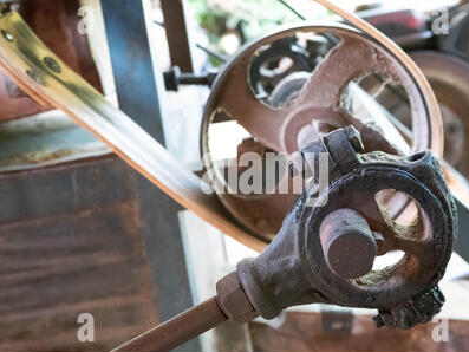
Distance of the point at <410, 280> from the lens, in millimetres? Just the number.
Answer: 729
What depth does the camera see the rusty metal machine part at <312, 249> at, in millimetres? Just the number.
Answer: 717
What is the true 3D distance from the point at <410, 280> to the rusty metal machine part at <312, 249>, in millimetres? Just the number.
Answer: 102
